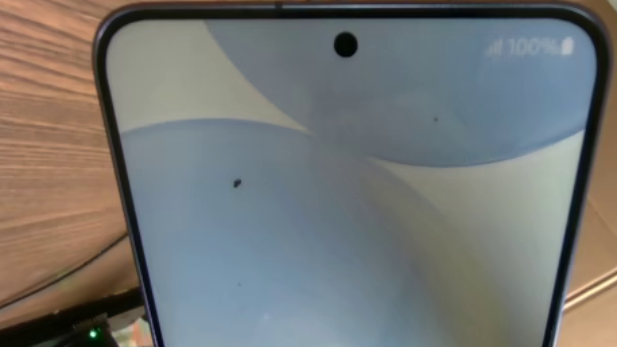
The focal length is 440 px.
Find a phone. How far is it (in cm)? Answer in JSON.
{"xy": [352, 141], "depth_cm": 6.8}
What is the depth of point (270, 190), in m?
0.071
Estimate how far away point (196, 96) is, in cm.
6.5
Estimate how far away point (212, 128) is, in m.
0.067
